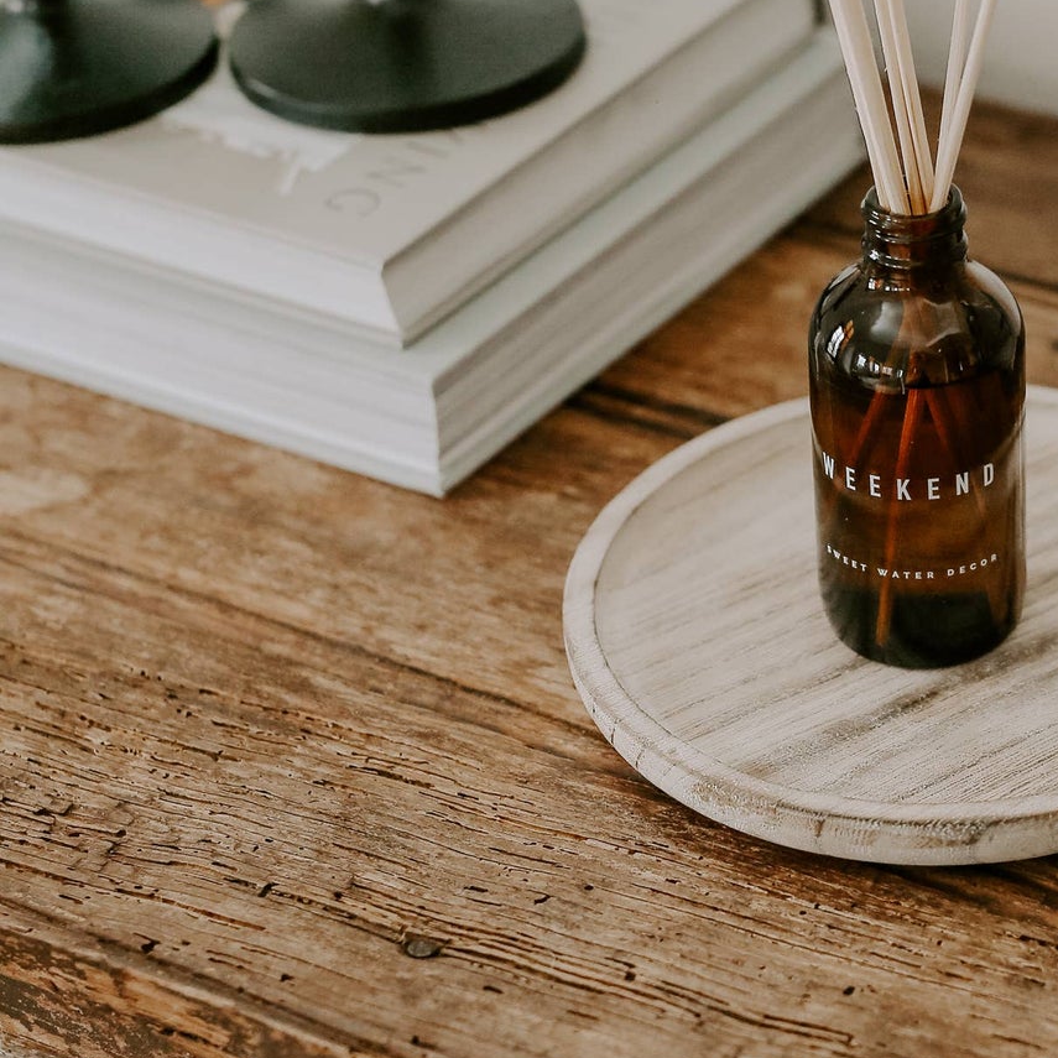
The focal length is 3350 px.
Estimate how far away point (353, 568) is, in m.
0.832
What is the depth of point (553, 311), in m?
0.884
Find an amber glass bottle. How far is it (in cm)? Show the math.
Pixel: (920, 444)
Endpoints: (912, 215), (923, 666)
Size in pixels = √((923 - 912)² + (666 - 215)²) = 451 px
Real size ≈ 10.2 cm
Distance = focal length · real size / size in pixels = 3350 · 10.2 / 451 = 75.8 cm
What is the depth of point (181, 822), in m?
0.750
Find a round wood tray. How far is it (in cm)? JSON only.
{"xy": [989, 733], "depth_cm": 75.9}
